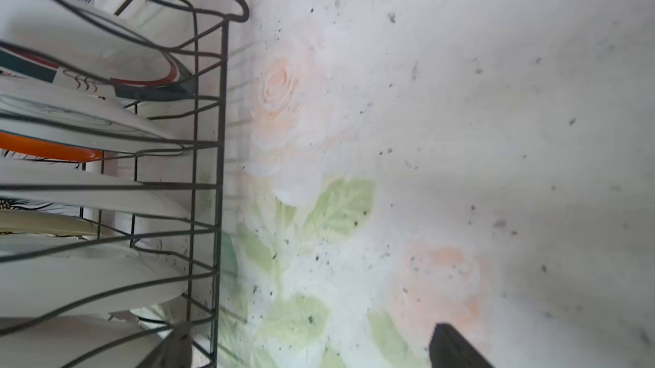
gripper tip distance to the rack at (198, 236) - 194 mm
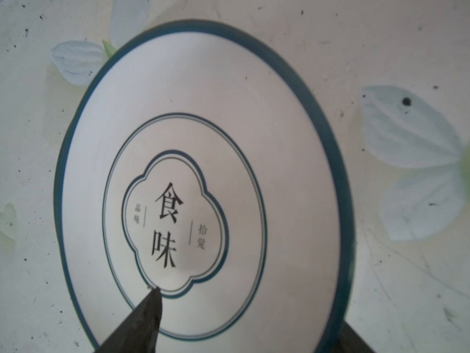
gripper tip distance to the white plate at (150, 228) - 63 mm
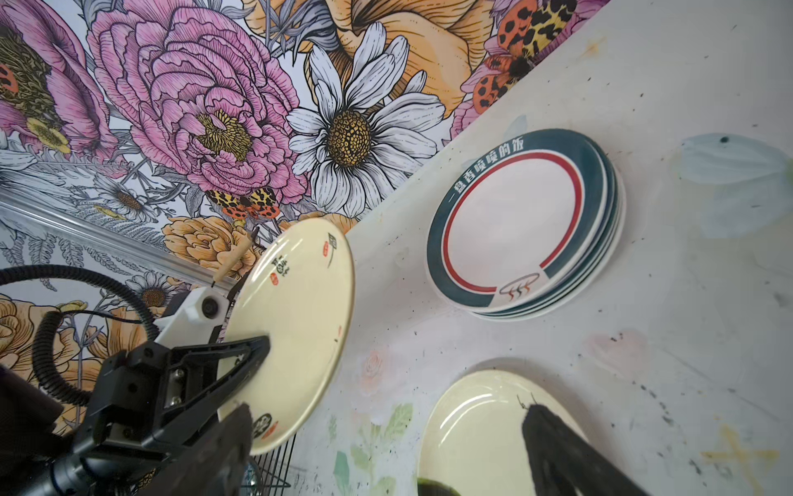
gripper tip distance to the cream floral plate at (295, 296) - 146 mm
